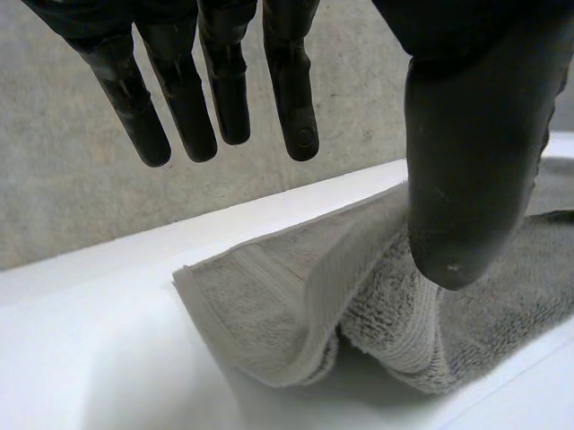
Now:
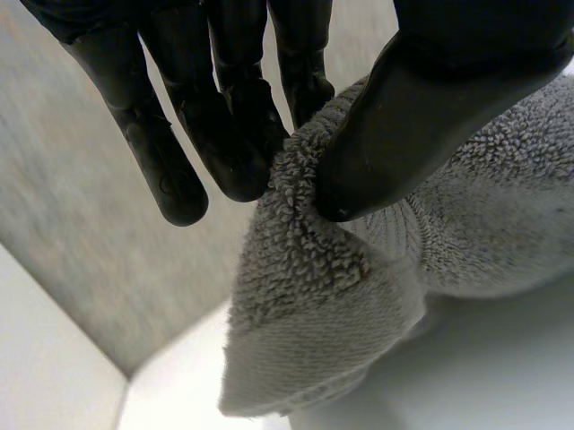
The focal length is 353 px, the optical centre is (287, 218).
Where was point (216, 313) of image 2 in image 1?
[92, 244]
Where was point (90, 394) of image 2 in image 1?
out of view
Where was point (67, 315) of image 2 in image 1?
out of view
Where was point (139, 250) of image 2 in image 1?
[25, 145]
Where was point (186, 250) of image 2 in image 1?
[84, 168]
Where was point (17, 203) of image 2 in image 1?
out of view
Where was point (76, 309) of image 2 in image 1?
out of view
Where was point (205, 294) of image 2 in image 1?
[87, 224]
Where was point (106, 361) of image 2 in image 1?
out of view
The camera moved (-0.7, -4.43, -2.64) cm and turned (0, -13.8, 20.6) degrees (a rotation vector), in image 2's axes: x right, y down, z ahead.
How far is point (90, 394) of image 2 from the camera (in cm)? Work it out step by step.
Match in image 1: out of view, so can't triangulate
Depth by eye: about 49.3 cm
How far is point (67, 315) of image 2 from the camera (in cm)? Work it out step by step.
Match in image 1: out of view, so can't triangulate
Depth by eye: about 59.7 cm
